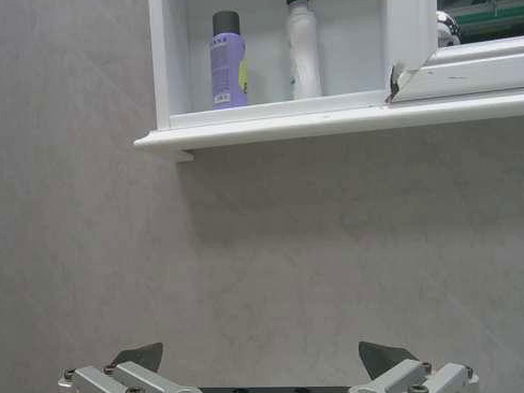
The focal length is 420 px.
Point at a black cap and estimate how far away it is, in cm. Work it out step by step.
Location: (224, 22)
Edge pixels: (213, 23), (238, 22)
Size in pixels = √((238 − 213)² + (23 − 22)²) = 25 px
Physical size ≈ 3.1 cm
Distance = focal length × physical size / size in pixels = 420 × 3.1 / 25 = 52.1 cm
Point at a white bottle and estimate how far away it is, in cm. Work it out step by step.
Location: (301, 25)
Edge pixels: (290, 46), (317, 43)
Size in pixels = √((317 − 290)² + (46 − 43)²) = 27 px
Physical size ≈ 3.3 cm
Distance = focal length × physical size / size in pixels = 420 × 3.3 / 27 = 51.3 cm
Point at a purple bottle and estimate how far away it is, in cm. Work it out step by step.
Location: (228, 46)
Edge pixels: (210, 60), (244, 59)
Size in pixels = √((244 − 210)² + (60 − 59)²) = 34 px
Physical size ≈ 4.0 cm
Distance = focal length × physical size / size in pixels = 420 × 4.0 / 34 = 49.4 cm
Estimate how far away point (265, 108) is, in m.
0.477
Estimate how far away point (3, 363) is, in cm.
71.3
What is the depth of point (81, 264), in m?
0.663
